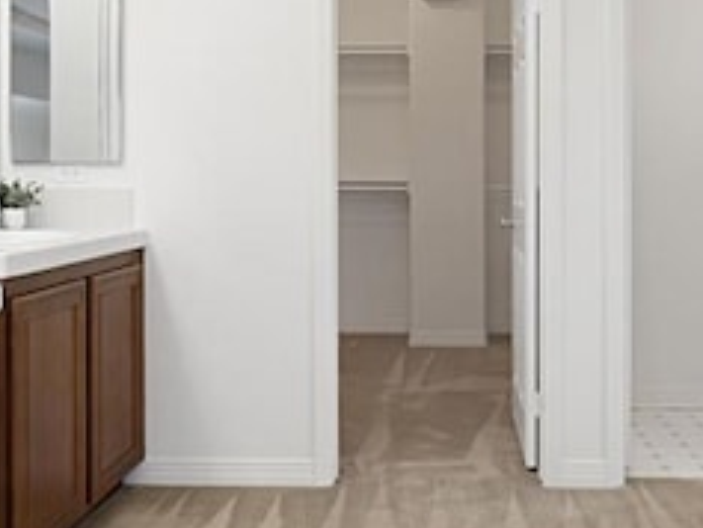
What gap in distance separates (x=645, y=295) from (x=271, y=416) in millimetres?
1948

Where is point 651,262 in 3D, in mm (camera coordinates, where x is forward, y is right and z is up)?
(4761, 1359, 8)

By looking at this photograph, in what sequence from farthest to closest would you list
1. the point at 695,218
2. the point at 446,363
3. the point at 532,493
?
the point at 446,363, the point at 695,218, the point at 532,493

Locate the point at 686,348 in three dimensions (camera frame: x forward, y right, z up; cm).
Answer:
(477, 152, -38)

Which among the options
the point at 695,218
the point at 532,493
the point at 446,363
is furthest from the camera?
the point at 446,363

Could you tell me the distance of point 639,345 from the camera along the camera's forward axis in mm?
4769

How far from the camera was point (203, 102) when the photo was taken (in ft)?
11.9

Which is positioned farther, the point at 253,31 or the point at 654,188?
the point at 654,188

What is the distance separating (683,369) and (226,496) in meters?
2.27

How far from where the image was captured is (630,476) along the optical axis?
3675 mm

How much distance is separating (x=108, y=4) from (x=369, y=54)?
3388mm

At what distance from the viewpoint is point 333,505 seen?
3437 mm

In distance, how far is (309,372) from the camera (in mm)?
3673

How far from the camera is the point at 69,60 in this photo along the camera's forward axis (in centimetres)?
364

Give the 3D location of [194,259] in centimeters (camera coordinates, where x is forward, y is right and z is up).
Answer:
(368, -53, 2)

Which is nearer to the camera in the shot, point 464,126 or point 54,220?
point 54,220

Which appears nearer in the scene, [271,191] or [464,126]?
[271,191]

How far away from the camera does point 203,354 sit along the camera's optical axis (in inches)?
146

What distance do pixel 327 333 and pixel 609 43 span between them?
1.37 metres

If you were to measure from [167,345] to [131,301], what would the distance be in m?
0.26

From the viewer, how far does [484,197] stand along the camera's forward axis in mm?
6506

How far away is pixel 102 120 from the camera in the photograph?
12.0 feet

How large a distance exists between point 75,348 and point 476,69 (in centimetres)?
391
